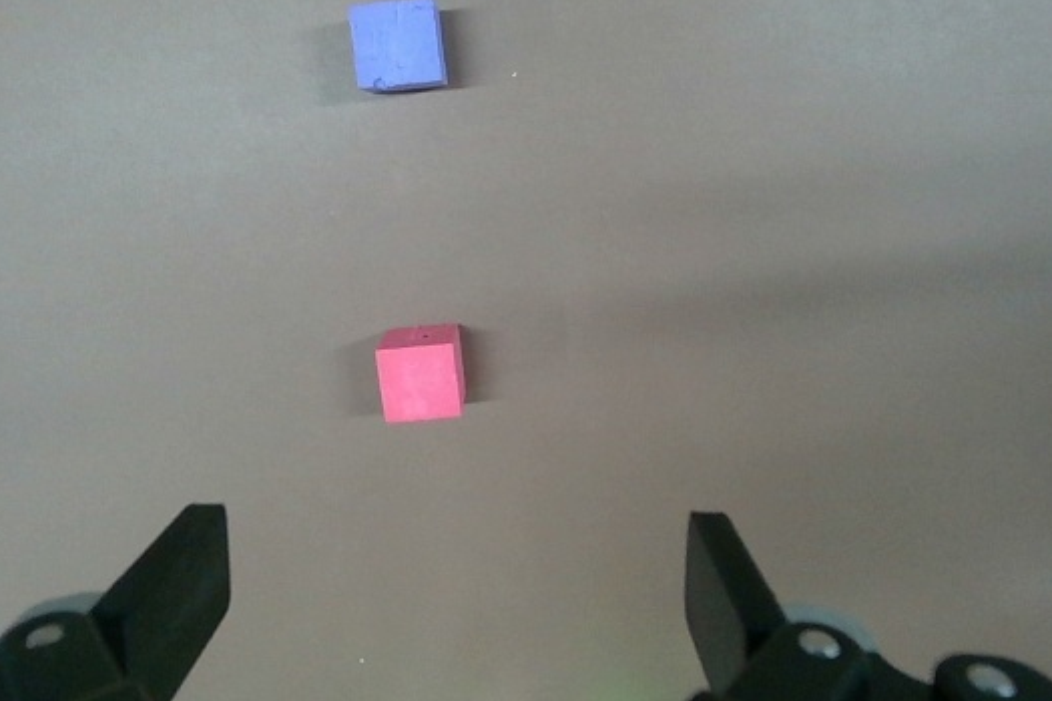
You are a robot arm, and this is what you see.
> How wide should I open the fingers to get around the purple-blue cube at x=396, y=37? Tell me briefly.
Around 6.3cm across.
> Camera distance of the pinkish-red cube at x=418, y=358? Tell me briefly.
Approximately 59.0cm.
